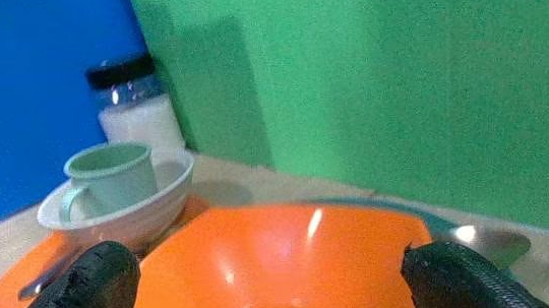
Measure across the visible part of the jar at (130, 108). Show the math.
Actual span ≈ 9.7 cm
Endpoints: (99, 119), (168, 96)
Span in the image = √((168 - 99)² + (119 - 96)²) = 73 px
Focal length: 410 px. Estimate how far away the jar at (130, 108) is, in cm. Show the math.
Depth = focal length × actual span / span in the image = 410 × 9.7 / 73 = 54.5 cm
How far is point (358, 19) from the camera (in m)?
0.29
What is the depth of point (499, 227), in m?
0.28
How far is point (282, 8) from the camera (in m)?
0.34
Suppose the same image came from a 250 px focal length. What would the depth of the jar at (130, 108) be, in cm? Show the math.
Depth = focal length × actual span / span in the image = 250 × 9.7 / 73 = 33.2 cm
